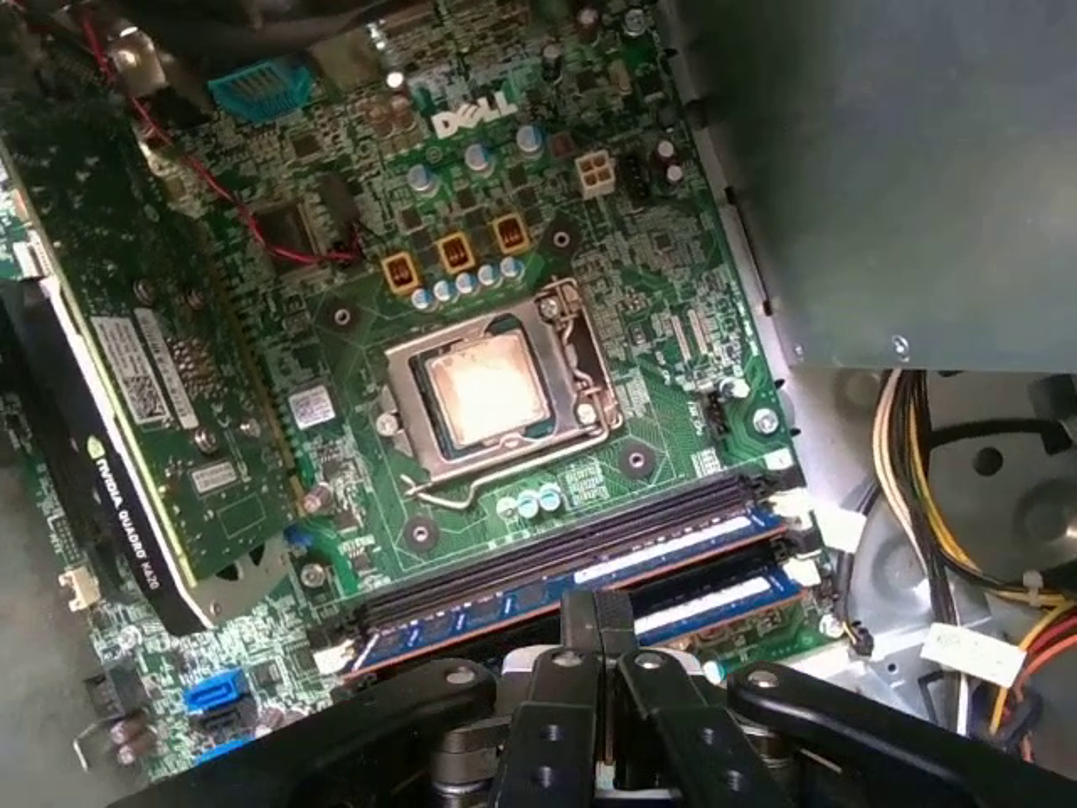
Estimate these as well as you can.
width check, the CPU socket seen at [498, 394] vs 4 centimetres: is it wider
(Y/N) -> Y
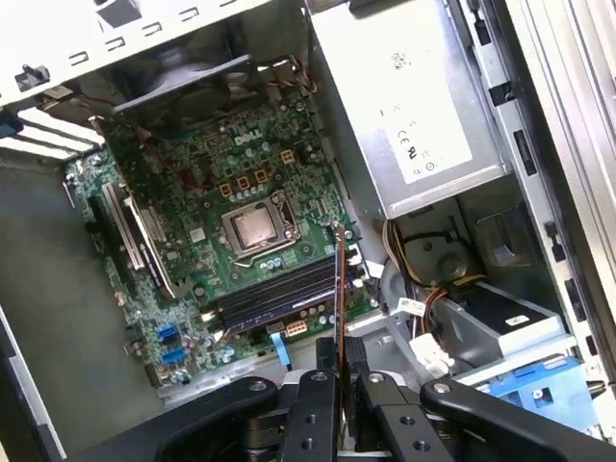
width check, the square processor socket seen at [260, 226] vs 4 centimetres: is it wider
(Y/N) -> Y
